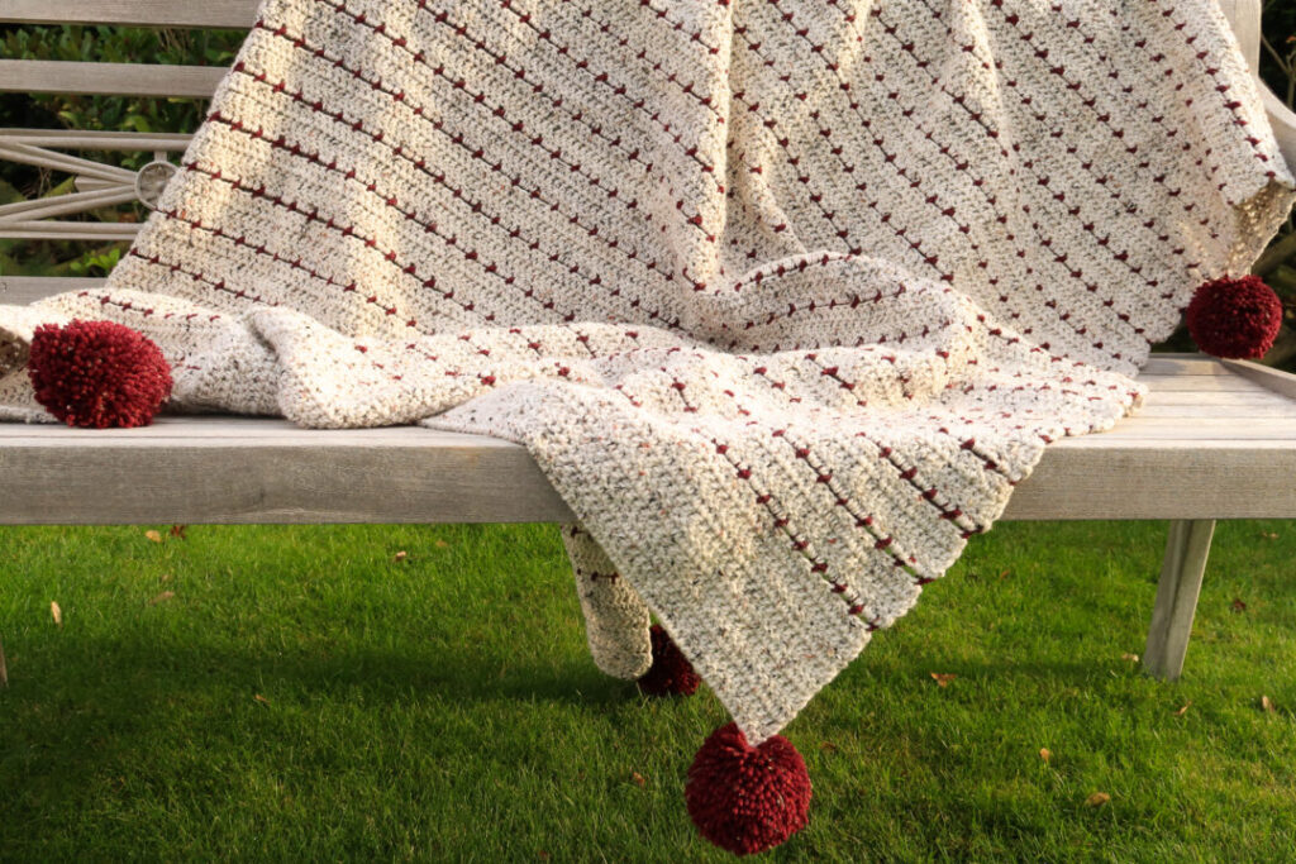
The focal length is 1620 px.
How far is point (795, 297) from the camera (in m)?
1.442
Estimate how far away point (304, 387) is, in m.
1.192
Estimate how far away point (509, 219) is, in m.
1.509
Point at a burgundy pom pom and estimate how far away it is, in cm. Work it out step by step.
Position in the image: (98, 373)
Endpoints: (31, 358), (170, 391)
Size in the image = √((170 - 31)² + (391 - 358)²) = 143 px
Real size ≈ 10.3 cm
Distance from the camera = focal length · real size / size in the image = 1620 · 10.3 / 143 = 116.7 cm
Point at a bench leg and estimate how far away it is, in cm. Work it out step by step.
Position in the image: (1177, 596)
Endpoints: (1158, 677), (1195, 520)
Size in the image = √((1195 - 1158)² + (677 - 520)²) = 161 px
Real size ≈ 16.0 cm
Distance from the camera = focal length · real size / size in the image = 1620 · 16.0 / 161 = 161.0 cm
